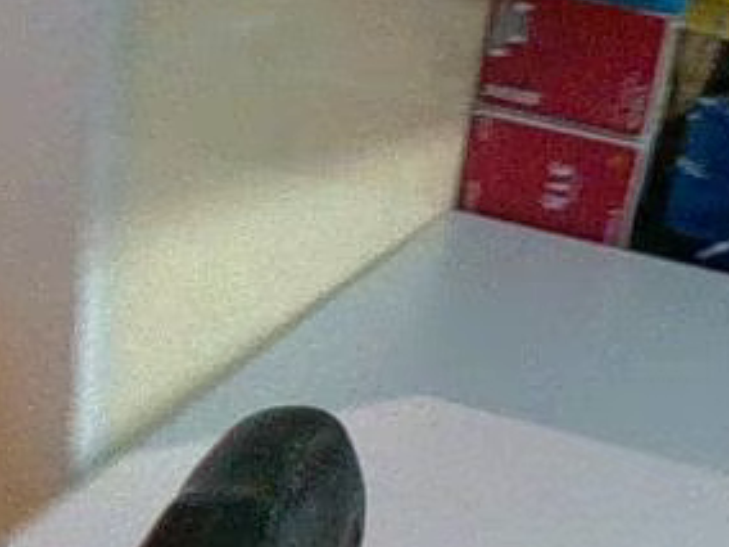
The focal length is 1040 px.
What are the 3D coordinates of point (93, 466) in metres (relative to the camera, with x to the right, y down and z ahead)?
(-0.100, 0.072, 0.402)

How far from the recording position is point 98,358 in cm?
39.1

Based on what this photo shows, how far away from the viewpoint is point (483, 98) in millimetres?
908

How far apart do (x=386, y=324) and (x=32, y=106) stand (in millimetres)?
287

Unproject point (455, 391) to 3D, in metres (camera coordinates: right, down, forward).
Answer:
(0.046, 0.059, 0.524)

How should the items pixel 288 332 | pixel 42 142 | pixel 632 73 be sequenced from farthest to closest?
pixel 632 73
pixel 288 332
pixel 42 142

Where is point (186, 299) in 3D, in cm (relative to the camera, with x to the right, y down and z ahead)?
(-7.3, 1.1, 45.2)

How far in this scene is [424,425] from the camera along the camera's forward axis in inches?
18.73

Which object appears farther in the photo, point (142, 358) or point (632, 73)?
point (632, 73)

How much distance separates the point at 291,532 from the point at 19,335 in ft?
1.056

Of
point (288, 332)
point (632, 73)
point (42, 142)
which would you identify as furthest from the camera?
point (632, 73)

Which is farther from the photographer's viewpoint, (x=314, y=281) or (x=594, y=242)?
(x=594, y=242)

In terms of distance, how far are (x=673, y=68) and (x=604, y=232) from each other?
0.535 feet

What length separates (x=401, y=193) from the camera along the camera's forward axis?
76.5 cm

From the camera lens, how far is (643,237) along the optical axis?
0.992 m

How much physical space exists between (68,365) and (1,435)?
4.1 cm

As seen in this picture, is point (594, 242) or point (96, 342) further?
point (594, 242)

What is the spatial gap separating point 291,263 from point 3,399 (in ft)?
0.684

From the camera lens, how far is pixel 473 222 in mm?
892

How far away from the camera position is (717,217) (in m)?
0.954

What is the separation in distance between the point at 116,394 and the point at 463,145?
1.821 feet

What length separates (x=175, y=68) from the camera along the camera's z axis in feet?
1.325

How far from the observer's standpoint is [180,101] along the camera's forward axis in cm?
41.1
